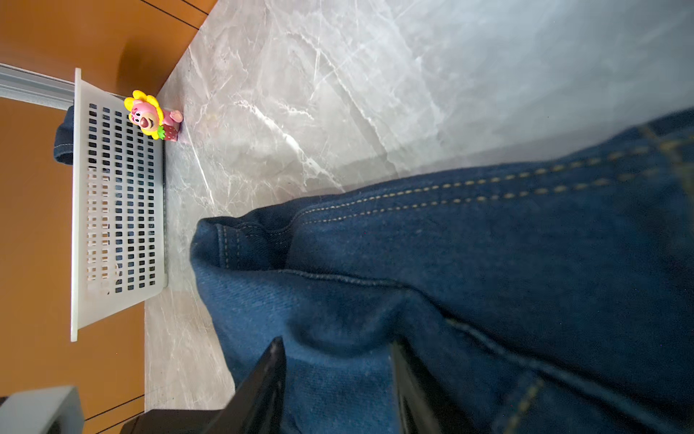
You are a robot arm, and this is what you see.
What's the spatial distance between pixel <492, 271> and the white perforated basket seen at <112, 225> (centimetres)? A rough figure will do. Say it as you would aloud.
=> Forty-five centimetres.
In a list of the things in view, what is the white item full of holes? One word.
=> Basket
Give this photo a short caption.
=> Blue denim on a grey marbled surface
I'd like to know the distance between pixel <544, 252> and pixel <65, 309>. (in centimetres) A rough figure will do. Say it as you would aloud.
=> Seventy-five centimetres.
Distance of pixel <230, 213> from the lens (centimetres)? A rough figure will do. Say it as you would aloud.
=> Twenty-four centimetres.
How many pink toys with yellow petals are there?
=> There is one pink toy with yellow petals.
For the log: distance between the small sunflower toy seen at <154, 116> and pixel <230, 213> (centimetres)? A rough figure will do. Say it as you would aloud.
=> Twenty-one centimetres.
